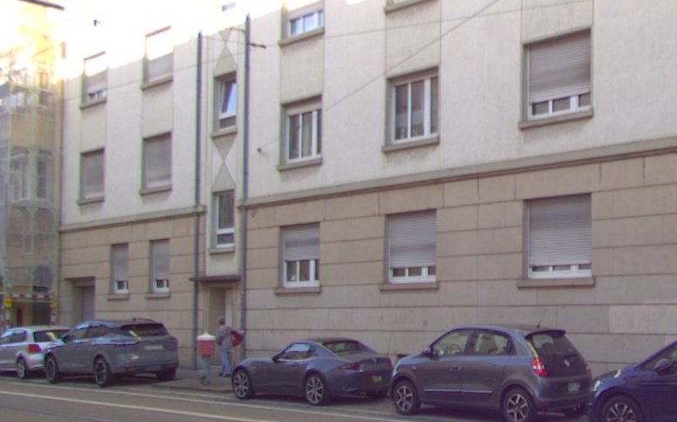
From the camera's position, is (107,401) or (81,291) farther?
(81,291)

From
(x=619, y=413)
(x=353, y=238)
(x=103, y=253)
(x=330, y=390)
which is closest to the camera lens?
(x=619, y=413)

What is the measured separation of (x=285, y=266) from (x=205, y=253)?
356cm

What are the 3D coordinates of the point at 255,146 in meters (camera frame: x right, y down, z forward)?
(-2.16, -1.69, 25.36)

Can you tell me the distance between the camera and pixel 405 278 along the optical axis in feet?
67.6

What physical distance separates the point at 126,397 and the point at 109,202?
40.8 ft

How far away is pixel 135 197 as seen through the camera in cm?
3023

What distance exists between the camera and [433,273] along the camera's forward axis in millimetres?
20580

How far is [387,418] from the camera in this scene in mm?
15126

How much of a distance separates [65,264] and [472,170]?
1925 cm

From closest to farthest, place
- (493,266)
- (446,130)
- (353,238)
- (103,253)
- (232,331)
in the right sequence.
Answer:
1. (493,266)
2. (446,130)
3. (353,238)
4. (232,331)
5. (103,253)

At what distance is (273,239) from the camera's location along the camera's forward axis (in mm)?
24397

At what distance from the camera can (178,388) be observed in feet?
70.2

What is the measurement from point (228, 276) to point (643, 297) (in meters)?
13.5

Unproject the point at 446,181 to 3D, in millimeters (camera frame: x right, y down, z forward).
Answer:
(2414, -654, 19597)

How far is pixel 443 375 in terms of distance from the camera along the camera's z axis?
1412 cm

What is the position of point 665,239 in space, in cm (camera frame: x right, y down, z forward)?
(592, 45, 1524)

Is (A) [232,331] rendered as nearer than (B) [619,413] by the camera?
No

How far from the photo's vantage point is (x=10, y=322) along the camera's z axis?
32076mm

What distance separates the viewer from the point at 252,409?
16.8 meters

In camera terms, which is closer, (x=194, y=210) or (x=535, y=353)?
(x=535, y=353)

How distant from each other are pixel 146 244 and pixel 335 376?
14403mm

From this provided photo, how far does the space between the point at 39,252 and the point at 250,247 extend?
43.0ft
